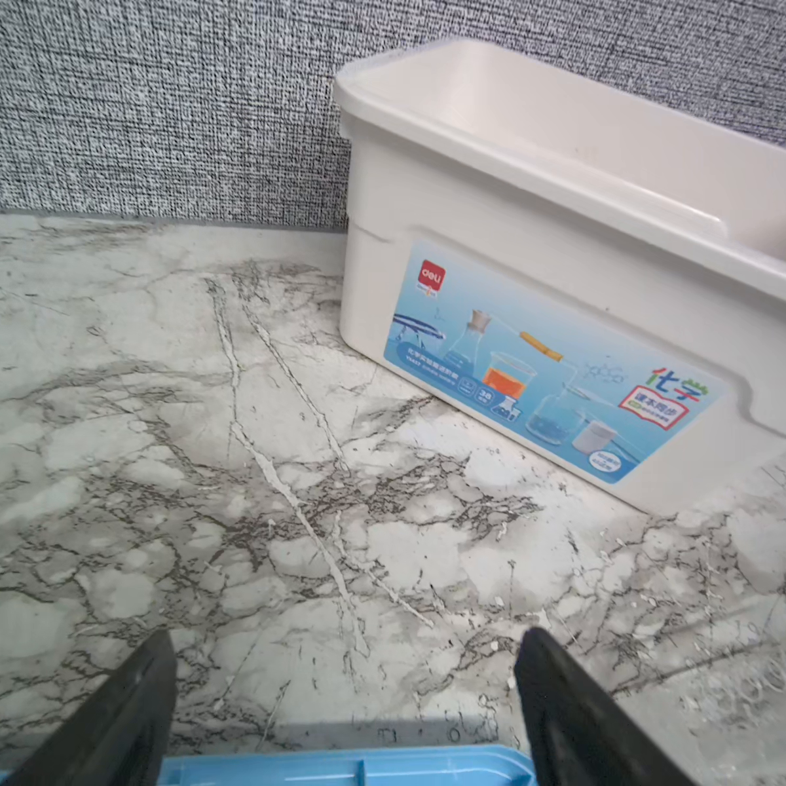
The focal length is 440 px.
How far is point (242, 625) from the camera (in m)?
0.221
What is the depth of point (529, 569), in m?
0.269
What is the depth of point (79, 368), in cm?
30.2
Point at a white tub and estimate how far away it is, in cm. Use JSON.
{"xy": [582, 272], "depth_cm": 22.4}
